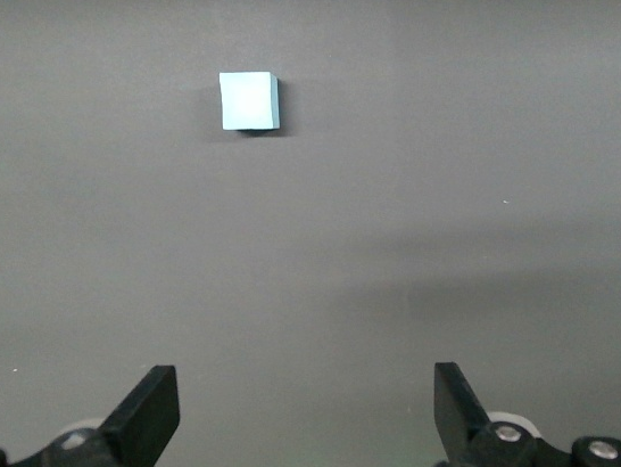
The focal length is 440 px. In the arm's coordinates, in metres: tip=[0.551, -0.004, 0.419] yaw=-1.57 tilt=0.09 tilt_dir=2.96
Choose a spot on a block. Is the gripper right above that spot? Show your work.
Block: at (249, 92)
Spot straight below the gripper: (333, 215)
Gap right in the image ~ -0.089 m
Gap up in the image ~ 0.150 m
Image right, in the arm's axes = (cos(yaw), sin(yaw)) = (cos(-1.57), sin(-1.57)) = (0.001, -1.000)
Image up, in the arm's axes = (-sin(yaw), cos(yaw)) = (1.000, 0.001)
Move = gap right * image right + gap up * image up = -0.089 * (0.001, -1.000) + 0.150 * (1.000, 0.001) = (0.150, 0.089) m
Goal = tip + move = (0.551, -0.004) + (0.150, 0.089) = (0.701, 0.085) m
Length of the move = sqrt(0.150**2 + 0.089**2) = 0.174 m
Lined up (within 0.02 m)? 0.174 >= 0.02, so no
